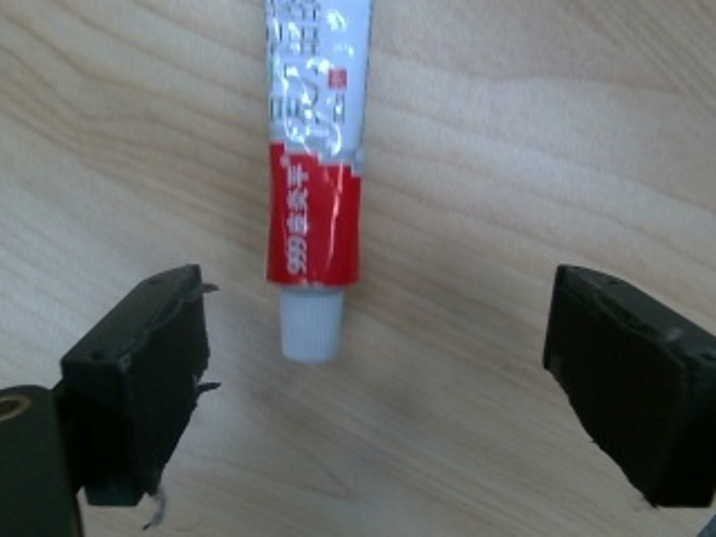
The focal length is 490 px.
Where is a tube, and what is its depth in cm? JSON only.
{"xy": [316, 27], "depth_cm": 9.5}
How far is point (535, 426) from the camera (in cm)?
13.4
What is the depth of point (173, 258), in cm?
11.9
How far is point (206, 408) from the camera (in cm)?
12.9
